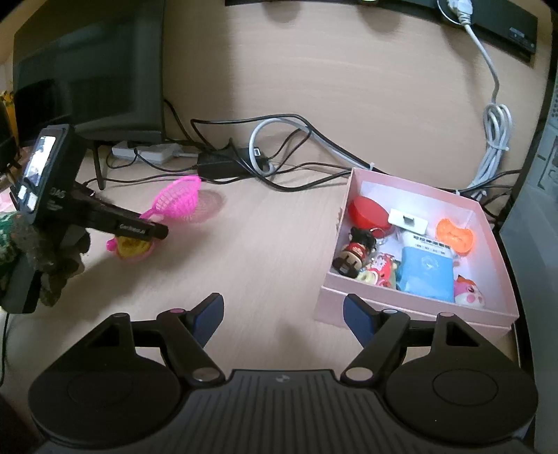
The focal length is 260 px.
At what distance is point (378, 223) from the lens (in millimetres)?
308

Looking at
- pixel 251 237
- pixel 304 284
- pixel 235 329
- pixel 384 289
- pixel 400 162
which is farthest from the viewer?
pixel 400 162

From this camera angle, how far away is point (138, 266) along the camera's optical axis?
0.908 feet

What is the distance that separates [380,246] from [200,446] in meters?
0.315

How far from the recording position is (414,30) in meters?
0.246

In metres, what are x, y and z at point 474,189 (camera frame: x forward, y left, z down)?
(0.323, -0.305, -0.072)

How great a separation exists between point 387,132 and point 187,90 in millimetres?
378

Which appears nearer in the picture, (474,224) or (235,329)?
(235,329)

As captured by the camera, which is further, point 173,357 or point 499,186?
point 499,186

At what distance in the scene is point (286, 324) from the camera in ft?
0.769

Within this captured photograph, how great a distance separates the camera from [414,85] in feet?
0.984

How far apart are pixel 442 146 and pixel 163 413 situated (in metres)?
0.445

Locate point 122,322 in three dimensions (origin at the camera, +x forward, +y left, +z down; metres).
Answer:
(0.074, 0.055, 0.030)

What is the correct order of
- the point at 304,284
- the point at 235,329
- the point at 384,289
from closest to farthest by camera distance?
1. the point at 384,289
2. the point at 235,329
3. the point at 304,284

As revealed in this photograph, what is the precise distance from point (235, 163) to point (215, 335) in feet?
0.937

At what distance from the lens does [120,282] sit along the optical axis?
0.258 meters

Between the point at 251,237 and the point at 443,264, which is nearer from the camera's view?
the point at 443,264

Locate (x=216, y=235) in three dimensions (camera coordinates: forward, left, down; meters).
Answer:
(0.323, 0.082, 0.000)

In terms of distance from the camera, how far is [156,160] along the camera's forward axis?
0.466 meters

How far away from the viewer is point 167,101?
460mm

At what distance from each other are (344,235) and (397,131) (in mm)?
219

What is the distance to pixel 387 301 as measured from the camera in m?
0.191

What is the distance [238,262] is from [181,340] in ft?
0.727
